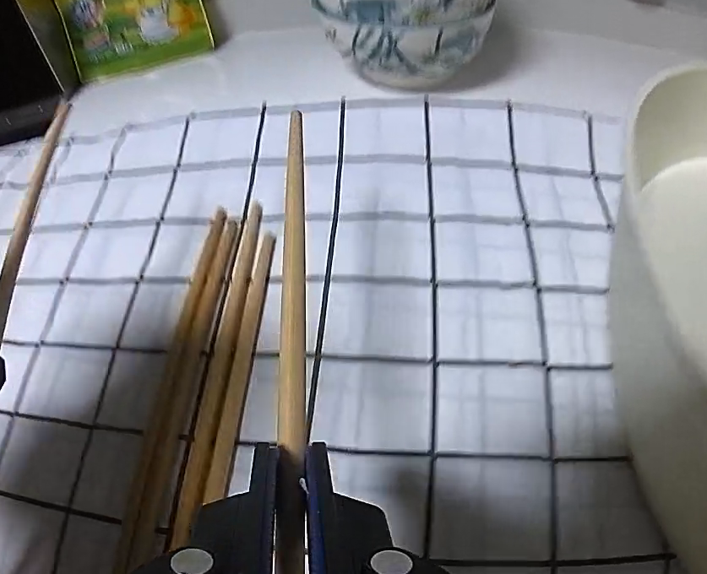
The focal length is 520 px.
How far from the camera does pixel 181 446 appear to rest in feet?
0.62

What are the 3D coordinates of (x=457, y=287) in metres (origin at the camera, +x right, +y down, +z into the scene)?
(0.046, 0.000, 0.226)

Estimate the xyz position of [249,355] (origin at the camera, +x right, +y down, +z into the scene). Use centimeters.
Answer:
(-4.3, 2.8, 21.1)

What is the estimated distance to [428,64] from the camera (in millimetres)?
292

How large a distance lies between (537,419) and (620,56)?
0.33 m

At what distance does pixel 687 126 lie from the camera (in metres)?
0.22

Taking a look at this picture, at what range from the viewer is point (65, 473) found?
7.22 inches

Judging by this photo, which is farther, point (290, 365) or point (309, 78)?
point (309, 78)

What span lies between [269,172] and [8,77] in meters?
0.28

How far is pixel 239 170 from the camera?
0.918 feet

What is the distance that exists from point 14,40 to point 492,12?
357 millimetres

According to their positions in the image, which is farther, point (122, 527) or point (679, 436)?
point (122, 527)

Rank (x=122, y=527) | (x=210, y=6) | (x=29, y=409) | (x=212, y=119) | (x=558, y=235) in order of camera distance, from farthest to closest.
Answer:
(x=210, y=6), (x=212, y=119), (x=558, y=235), (x=29, y=409), (x=122, y=527)

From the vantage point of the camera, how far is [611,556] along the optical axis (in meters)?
0.15

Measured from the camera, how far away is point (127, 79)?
386 mm

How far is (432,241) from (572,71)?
8.47 inches

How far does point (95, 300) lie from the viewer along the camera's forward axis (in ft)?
0.78

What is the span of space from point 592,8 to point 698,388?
37.9 centimetres

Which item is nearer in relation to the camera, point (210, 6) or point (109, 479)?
point (109, 479)

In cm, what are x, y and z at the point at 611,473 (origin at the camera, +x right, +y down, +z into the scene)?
(10.0, 6.7, 17.2)

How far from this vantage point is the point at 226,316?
0.22 m

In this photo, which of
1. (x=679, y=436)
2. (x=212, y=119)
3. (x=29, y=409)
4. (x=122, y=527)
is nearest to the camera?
(x=679, y=436)

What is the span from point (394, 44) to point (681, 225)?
0.594 ft
